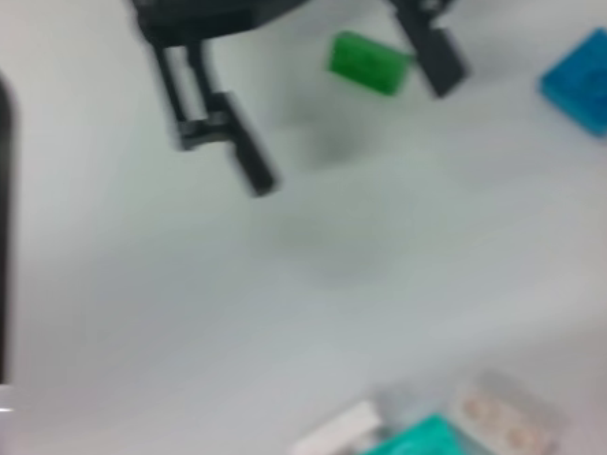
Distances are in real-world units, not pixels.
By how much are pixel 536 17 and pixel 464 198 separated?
0.09 metres

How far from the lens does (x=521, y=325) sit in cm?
29.3

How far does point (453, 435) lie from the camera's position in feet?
0.93

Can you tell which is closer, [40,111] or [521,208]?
[521,208]

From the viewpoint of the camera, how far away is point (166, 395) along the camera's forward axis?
30.8 cm

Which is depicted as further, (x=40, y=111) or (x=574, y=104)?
(x=40, y=111)

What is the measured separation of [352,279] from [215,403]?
0.07 m

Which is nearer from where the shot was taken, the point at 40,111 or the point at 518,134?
the point at 518,134

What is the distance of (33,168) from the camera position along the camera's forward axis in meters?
0.36

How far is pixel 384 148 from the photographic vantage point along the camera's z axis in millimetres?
330

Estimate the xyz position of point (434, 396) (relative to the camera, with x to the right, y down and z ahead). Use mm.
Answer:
(45, 58, 290)

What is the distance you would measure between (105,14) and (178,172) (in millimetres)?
97

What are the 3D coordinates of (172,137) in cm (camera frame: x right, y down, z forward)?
(-5.6, -3.9, 35.2)

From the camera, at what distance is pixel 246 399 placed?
30.2 cm

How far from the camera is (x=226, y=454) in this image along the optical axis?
29.6cm

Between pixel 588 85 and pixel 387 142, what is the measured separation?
0.253ft

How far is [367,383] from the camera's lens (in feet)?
0.97

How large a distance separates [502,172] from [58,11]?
223 millimetres

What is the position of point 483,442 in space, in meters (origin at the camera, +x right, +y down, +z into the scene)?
(0.058, 0.069, 0.275)

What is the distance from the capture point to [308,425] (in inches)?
11.58
